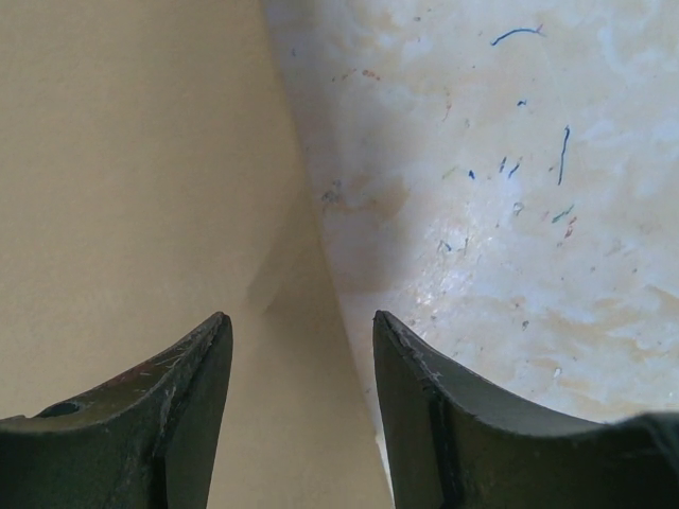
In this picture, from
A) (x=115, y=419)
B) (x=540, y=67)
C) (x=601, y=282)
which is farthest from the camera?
(x=601, y=282)

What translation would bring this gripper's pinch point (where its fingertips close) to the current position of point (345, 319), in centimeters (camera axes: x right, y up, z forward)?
(1.5, -1.1, 8.0)

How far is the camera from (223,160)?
205 millimetres

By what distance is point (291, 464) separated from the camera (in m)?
0.227

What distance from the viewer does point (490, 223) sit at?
0.212 meters

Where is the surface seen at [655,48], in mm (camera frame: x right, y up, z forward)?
(127, 83, 191)

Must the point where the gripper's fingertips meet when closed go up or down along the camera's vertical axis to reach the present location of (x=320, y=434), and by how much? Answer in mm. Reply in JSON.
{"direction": "down", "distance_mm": 68}

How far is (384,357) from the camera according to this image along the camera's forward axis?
0.430 ft

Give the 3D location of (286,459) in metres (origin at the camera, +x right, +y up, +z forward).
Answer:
(-0.026, -0.102, 0.226)

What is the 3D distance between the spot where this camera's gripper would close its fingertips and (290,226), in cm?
7.4

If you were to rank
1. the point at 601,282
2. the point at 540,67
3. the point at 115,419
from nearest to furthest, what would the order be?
1. the point at 115,419
2. the point at 540,67
3. the point at 601,282

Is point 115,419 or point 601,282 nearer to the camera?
point 115,419

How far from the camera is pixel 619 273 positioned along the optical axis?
0.701ft

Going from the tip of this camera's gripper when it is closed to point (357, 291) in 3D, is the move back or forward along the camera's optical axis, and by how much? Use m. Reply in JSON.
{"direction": "forward", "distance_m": 0.076}

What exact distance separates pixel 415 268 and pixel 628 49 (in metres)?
0.125

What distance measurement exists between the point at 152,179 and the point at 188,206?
21 millimetres

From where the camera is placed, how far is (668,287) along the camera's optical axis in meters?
0.214

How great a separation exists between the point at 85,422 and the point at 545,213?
0.655ft

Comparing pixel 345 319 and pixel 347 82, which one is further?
pixel 345 319

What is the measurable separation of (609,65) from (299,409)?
204mm

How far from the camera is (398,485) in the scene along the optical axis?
0.370ft

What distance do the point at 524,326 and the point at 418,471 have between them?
15.0 cm

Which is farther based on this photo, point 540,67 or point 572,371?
point 572,371

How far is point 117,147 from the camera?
0.672ft

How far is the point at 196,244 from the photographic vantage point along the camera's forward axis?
0.211 metres

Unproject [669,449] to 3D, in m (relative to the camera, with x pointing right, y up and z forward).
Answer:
(0.024, -0.014, 0.034)

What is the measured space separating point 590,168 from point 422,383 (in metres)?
0.159
